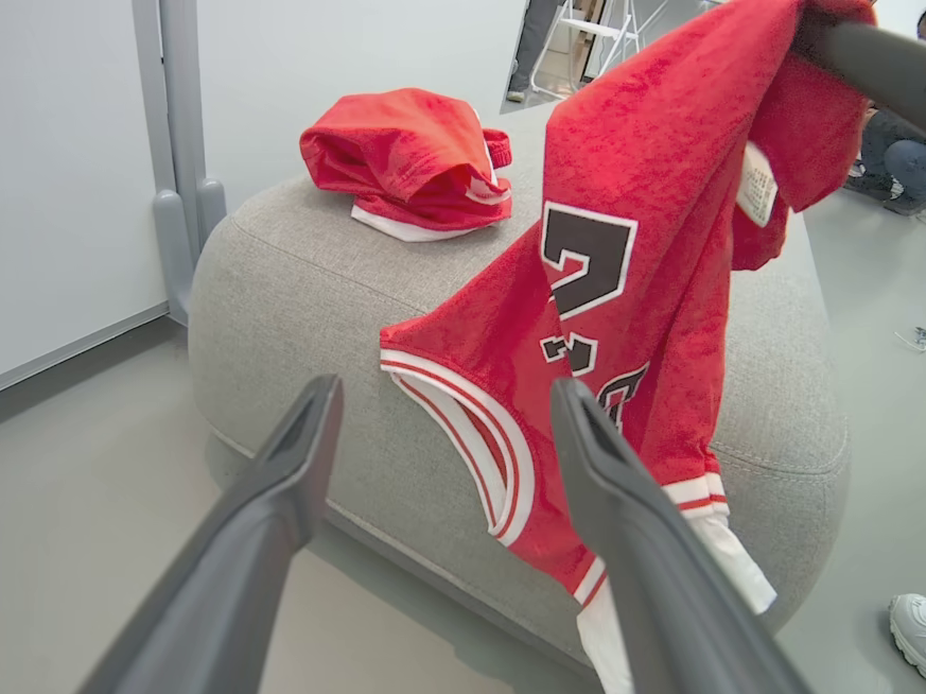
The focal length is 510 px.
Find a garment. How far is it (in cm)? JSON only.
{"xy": [400, 150], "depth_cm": 36.2}
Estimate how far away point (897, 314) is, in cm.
139.3
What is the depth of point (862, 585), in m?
0.646
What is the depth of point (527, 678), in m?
0.487
